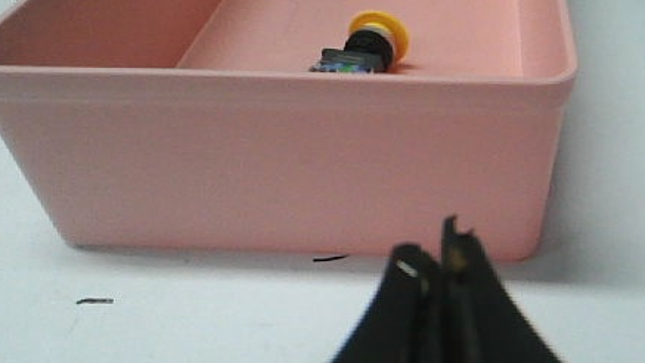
(1) How far laterally do the gripper fingers have to travel to be aligned with the single button seen at (360, 50) (centimetres)?
Solution: 4 left
(2) Along the gripper's forward direction, how far do the fingertips have left to the single button seen at (360, 50) (centimetres)?
Solution: 30
